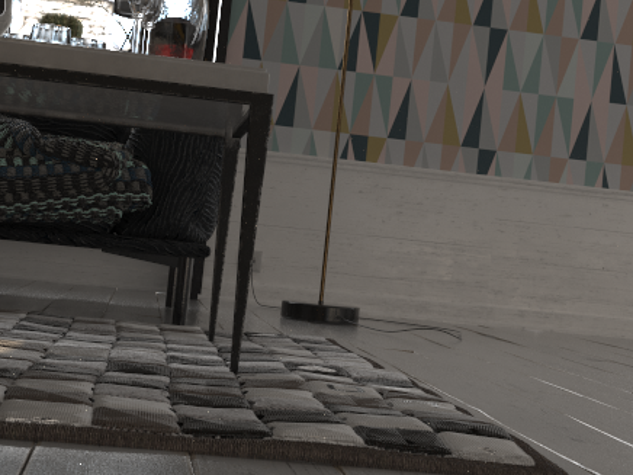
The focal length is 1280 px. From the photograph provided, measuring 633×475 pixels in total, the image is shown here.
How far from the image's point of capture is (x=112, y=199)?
3.20 metres

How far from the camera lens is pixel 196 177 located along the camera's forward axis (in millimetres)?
3334

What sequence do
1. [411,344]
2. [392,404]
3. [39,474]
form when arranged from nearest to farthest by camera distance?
[39,474], [392,404], [411,344]

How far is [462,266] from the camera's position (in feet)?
16.8

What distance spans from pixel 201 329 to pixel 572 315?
2.47 m

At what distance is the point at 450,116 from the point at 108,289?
1.51 meters

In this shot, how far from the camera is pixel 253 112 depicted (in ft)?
6.70

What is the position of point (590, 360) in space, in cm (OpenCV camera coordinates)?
(76, 34, 356)

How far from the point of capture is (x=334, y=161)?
4.24 meters

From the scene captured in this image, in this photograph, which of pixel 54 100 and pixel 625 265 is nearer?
pixel 54 100

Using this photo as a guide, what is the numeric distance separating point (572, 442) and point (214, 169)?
178 centimetres

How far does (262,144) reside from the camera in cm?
204

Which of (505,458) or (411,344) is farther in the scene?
(411,344)

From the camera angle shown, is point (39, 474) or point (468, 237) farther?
point (468, 237)

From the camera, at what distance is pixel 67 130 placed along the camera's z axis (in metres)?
3.79

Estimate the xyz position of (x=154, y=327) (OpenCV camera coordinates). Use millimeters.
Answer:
(-365, 202, 2923)

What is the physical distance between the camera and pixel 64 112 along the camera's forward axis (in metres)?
2.65

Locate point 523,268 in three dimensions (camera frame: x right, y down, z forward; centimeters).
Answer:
(83, 12, 515)

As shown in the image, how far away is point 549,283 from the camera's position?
5162mm

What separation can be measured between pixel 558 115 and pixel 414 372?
280cm

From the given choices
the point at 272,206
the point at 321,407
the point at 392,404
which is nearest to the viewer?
the point at 321,407

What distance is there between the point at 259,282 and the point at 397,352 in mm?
1899

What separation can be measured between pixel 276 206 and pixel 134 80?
9.86ft
